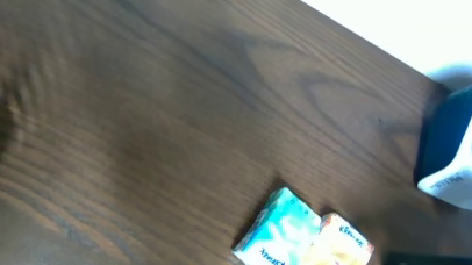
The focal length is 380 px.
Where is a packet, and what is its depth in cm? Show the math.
Pixel: (273, 245)
Opposite edges: (255, 220), (302, 252)
Apparent size = √((302 − 255)² + (252 − 220)²) = 57 px
True size ≈ 5.0 cm
Distance = focal length × true size / apparent size = 380 × 5.0 / 57 = 33.3 cm
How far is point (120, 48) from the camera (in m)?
0.370
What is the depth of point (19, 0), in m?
0.355
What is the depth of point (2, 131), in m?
0.323
